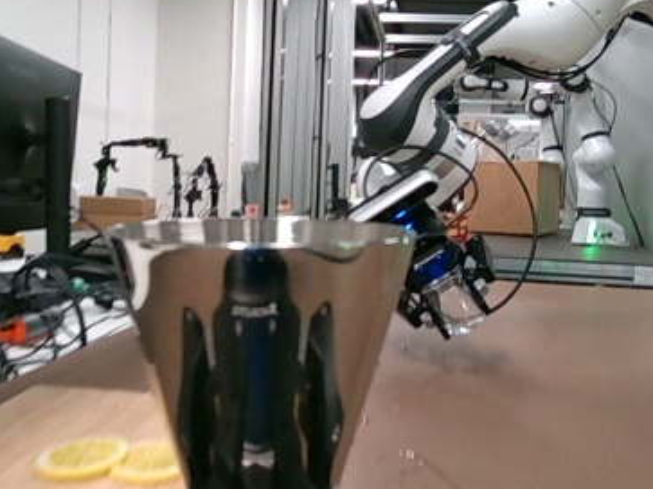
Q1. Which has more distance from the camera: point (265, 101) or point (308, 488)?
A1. Point (265, 101)

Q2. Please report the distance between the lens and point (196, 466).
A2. Around 10.5 centimeters

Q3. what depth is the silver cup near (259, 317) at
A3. Around 9.6 centimeters

